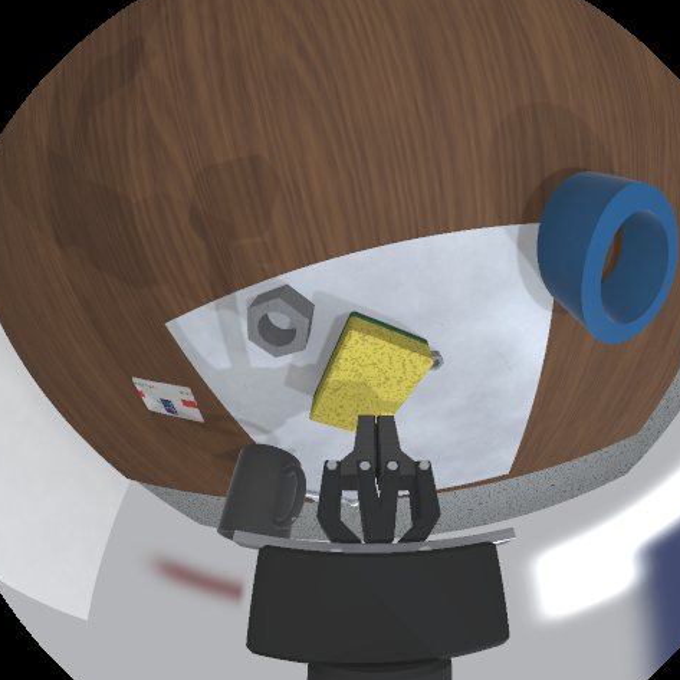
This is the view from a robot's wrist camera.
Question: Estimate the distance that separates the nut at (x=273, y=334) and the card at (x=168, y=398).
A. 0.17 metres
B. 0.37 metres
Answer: A. 0.17 metres

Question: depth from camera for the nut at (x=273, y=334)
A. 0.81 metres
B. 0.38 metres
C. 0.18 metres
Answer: C. 0.18 metres

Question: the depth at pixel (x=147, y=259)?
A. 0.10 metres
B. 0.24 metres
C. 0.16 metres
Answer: C. 0.16 metres

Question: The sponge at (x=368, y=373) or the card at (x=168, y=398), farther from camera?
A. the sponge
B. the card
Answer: B. the card

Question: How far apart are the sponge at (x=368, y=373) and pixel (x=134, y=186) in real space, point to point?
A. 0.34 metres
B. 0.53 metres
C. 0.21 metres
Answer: C. 0.21 metres

